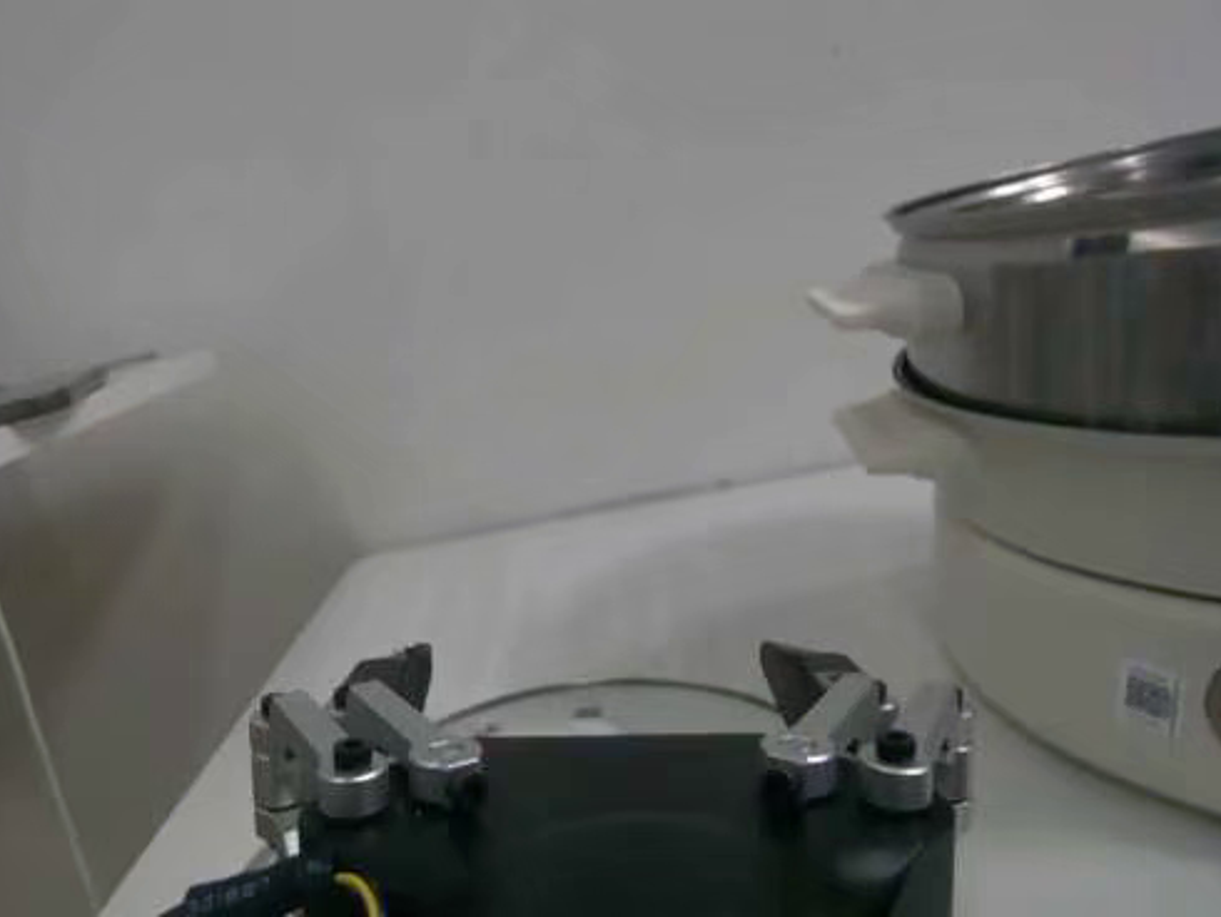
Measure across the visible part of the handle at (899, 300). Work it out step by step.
Real span ≈ 5.0 cm
Edges: (837, 289), (962, 312)
Span in pixels = √((962 − 837)² + (312 − 289)²) = 127 px
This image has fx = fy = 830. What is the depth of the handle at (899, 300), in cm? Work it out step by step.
Depth = focal length × real span / span in pixels = 830 × 5.0 / 127 = 32.7 cm
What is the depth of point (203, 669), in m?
0.80
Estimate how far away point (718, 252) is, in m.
0.66
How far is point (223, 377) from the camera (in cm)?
71.3
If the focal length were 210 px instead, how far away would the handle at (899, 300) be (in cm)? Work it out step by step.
Depth = focal length × real span / span in pixels = 210 × 5.0 / 127 = 8.3 cm
